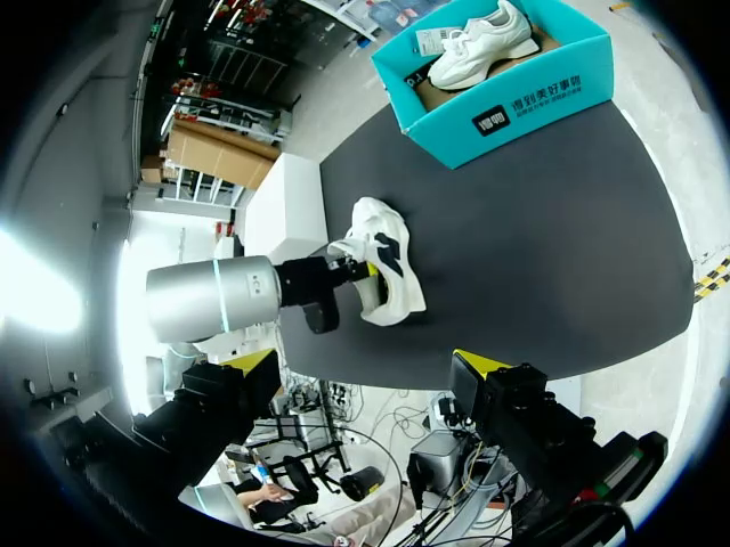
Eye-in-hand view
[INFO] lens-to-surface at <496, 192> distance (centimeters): 36.0
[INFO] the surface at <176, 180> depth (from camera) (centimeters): 353.6
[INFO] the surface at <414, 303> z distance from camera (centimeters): 45.8
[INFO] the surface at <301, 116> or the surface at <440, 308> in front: surface at <440, 308>
